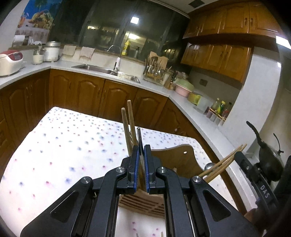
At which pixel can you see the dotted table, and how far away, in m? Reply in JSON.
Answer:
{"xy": [60, 146], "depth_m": 0.269}

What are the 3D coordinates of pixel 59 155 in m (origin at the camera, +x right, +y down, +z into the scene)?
(-0.225, 0.099, 0.244)

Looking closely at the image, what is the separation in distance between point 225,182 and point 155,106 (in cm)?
103.7

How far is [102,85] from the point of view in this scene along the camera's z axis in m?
1.064

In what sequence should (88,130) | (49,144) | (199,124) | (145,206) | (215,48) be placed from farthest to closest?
(215,48) → (199,124) → (88,130) → (49,144) → (145,206)

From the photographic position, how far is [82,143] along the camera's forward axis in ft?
1.043

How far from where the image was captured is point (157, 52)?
155.1cm

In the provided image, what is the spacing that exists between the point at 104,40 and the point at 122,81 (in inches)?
37.91

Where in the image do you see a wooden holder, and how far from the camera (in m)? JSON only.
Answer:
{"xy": [179, 159], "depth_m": 0.182}

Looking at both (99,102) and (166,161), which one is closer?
(166,161)

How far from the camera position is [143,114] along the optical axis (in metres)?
1.292

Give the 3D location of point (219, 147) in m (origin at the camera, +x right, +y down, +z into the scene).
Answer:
(0.458, 0.156, 0.514)

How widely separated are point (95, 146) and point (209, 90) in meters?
1.484

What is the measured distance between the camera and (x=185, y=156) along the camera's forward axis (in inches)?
7.01

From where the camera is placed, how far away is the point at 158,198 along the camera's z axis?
0.144 metres

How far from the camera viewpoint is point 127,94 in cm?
115.1

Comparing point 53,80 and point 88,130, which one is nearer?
point 88,130

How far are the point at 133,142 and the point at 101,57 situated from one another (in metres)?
1.624

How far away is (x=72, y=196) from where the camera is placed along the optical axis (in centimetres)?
4.7

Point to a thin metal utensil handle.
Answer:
(139,136)
